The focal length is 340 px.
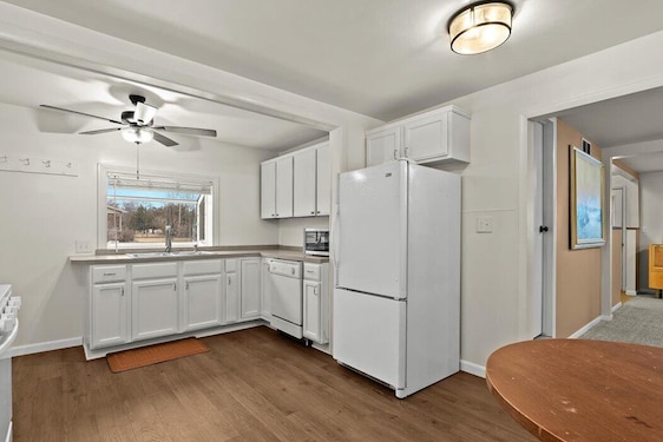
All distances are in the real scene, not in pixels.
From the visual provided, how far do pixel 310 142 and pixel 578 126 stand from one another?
9.94 ft

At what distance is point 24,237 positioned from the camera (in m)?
3.29

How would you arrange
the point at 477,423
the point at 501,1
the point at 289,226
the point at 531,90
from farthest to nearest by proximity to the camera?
1. the point at 289,226
2. the point at 531,90
3. the point at 477,423
4. the point at 501,1

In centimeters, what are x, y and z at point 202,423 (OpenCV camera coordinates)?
(-81, 127, 212)

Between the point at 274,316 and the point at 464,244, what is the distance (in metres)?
2.24

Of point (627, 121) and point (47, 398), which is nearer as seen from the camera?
point (47, 398)

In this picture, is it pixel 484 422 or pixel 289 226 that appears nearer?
pixel 484 422

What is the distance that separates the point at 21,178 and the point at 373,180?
10.9 feet

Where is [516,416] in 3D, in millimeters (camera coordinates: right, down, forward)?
(445, 472, 813)

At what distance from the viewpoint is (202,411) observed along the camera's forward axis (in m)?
2.26

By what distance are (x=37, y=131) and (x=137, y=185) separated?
98 centimetres

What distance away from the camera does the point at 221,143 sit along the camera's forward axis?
14.9 ft

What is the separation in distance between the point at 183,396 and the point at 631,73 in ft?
12.0

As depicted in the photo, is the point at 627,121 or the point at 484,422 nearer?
the point at 484,422

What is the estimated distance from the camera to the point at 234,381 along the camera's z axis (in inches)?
107

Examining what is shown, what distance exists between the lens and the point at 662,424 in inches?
28.9

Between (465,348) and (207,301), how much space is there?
2.69 m

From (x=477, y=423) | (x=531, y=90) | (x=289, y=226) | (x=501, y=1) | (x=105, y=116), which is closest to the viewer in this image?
(x=501, y=1)

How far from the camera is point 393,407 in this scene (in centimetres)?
231

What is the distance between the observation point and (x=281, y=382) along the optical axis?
2694 mm

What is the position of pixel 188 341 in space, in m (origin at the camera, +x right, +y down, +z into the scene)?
(-1.54, 1.30, 3.68)

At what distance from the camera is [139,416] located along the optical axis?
2.20m

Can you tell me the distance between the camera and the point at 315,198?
3.91 meters
